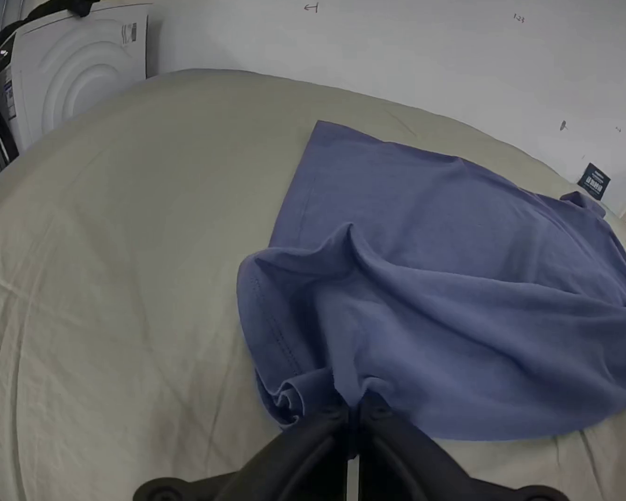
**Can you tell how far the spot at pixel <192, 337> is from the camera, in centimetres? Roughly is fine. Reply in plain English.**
In camera coordinates, the spot at pixel <192, 337> has a depth of 13 cm.

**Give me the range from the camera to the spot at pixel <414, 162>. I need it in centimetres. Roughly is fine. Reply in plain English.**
In camera coordinates, the spot at pixel <414, 162> has a depth of 30 cm.

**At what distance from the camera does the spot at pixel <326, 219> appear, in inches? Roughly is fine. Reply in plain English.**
Measured from the camera, the spot at pixel <326, 219> is 8 in away.

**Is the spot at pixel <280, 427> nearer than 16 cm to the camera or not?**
yep

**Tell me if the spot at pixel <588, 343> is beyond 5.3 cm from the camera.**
yep

